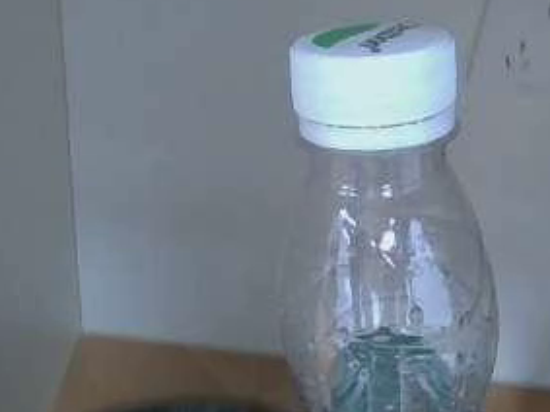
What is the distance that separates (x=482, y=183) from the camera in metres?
0.697

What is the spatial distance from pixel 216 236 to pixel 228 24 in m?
0.198

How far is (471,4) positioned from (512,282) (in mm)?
290

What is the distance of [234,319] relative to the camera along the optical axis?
78.8 centimetres

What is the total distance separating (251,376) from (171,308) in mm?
108

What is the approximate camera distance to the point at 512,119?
652 mm

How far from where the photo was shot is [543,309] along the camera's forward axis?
77.3cm

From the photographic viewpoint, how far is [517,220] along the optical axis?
717mm

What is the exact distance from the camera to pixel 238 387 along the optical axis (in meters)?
0.766

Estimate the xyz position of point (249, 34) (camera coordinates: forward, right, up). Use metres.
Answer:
(0.657, -0.020, 0.144)

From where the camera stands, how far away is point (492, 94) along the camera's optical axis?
64.3cm

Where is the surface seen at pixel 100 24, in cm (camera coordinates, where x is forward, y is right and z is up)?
(66.9, -14.6, 15.2)

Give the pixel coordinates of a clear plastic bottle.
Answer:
[385, 271]

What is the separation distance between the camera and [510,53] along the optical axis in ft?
2.046
